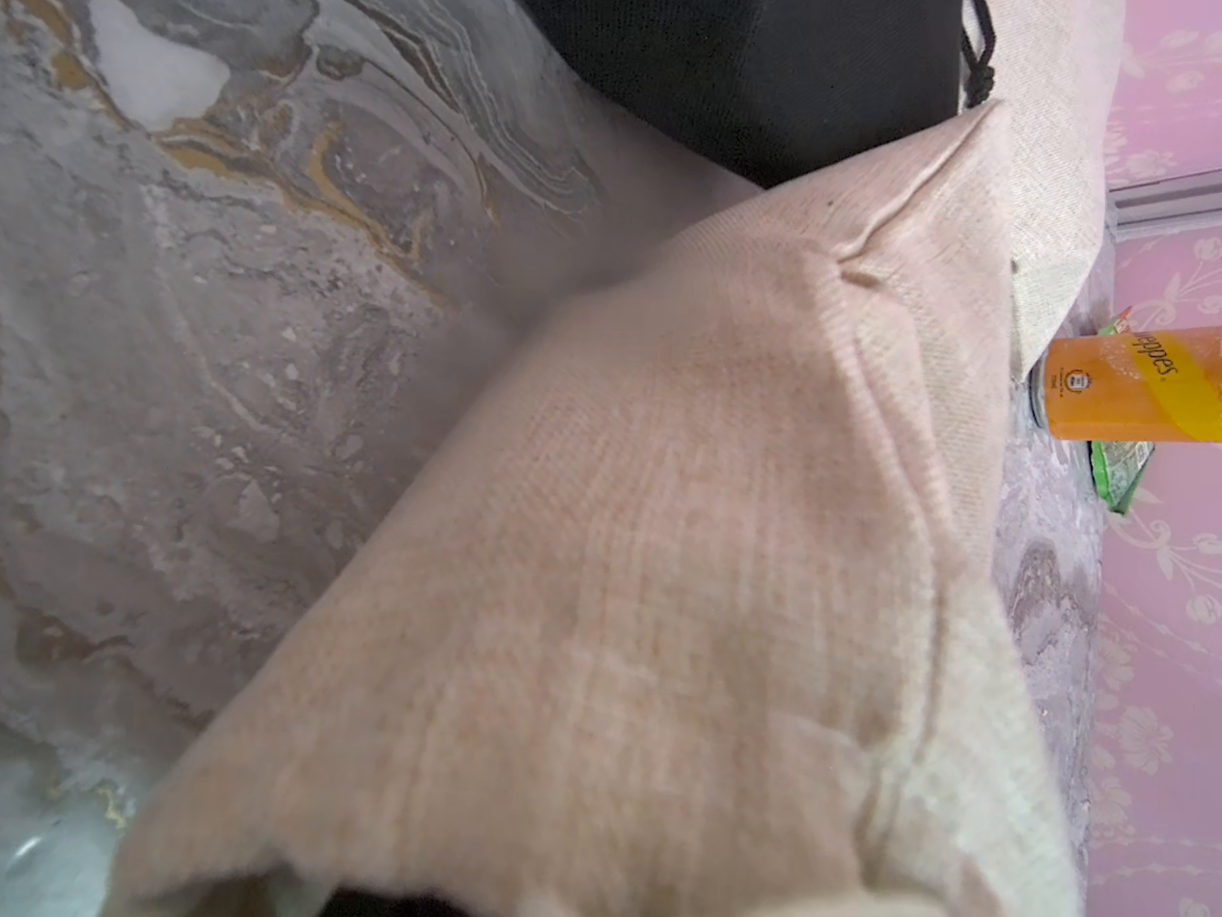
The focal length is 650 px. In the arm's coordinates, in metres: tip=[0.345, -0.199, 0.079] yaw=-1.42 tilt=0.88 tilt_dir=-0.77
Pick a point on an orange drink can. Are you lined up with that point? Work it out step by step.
Orange drink can: at (1155, 384)
Going straight down, the gripper lands at: (398, 656)
Error right in the picture: about 0.445 m
Error up in the picture: about 0.066 m
Picture right, in the arm's axes = (cos(yaw), sin(yaw)) = (cos(-1.42), sin(-1.42)) = (0.150, -0.989)
Picture up, in the arm's axes = (-sin(yaw), cos(yaw)) = (0.989, 0.150)
Move = error right * picture right + error up * picture up = 0.445 * (0.150, -0.989) + 0.066 * (0.989, 0.150) = (0.132, -0.430) m
Target = tip + move = (0.345, -0.199) + (0.132, -0.430) = (0.477, -0.629) m
Length of the move = sqrt(0.132^2 + (-0.430)^2) = 0.450 m
Lined up (within 0.02 m)? 0.450 >= 0.02, so no
